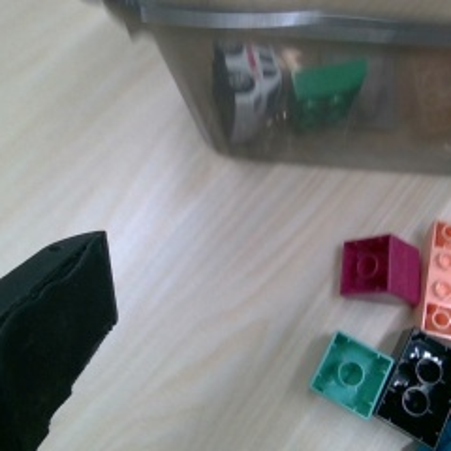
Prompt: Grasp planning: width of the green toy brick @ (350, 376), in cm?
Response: about 3.2 centimetres

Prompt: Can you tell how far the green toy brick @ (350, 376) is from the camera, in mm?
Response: about 201 millimetres

